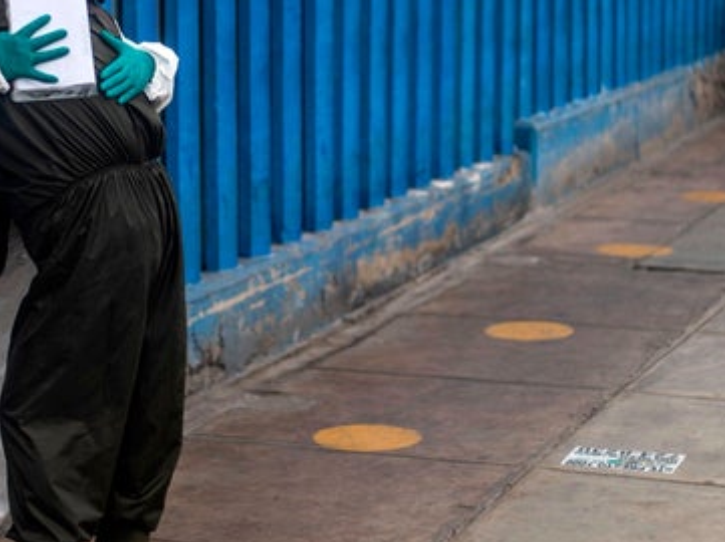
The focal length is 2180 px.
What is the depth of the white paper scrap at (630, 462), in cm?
676.6
